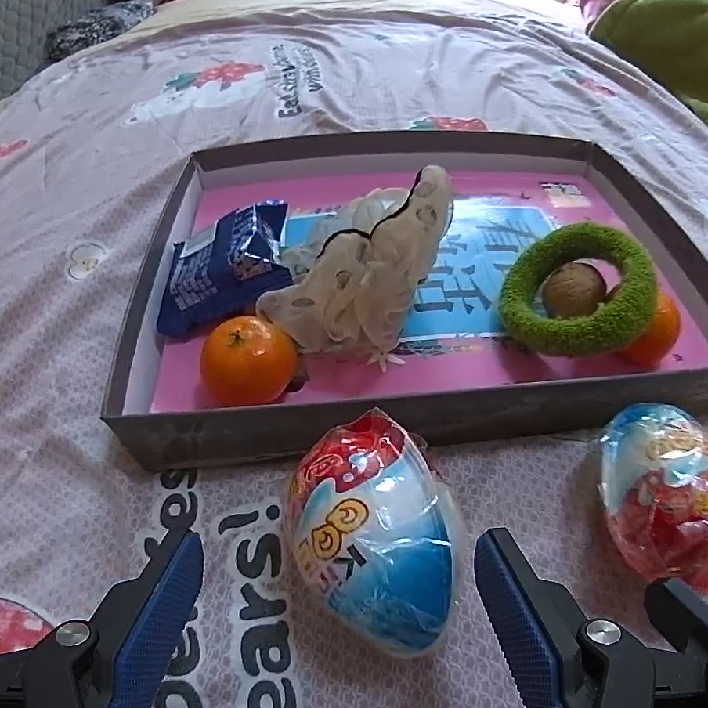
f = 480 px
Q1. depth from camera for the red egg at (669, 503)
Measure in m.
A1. 0.118m

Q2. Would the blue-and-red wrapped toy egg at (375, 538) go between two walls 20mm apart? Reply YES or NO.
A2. NO

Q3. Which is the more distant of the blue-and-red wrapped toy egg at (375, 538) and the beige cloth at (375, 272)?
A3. The beige cloth

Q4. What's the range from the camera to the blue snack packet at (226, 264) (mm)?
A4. 204mm

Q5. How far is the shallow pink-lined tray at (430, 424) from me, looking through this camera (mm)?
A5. 175mm

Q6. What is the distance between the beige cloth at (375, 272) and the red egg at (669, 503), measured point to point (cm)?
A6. 13.6cm

